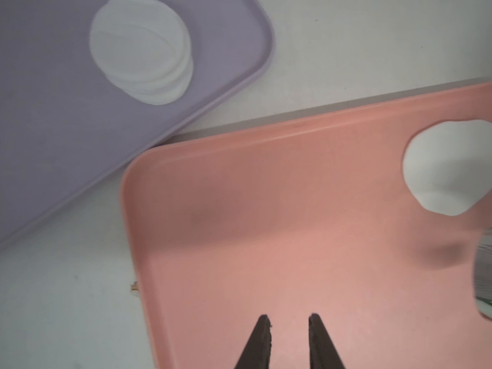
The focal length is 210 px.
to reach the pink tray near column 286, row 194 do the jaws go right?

yes

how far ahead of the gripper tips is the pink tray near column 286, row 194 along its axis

Around 10.7 cm to go.

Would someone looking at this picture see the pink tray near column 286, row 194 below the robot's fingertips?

No.

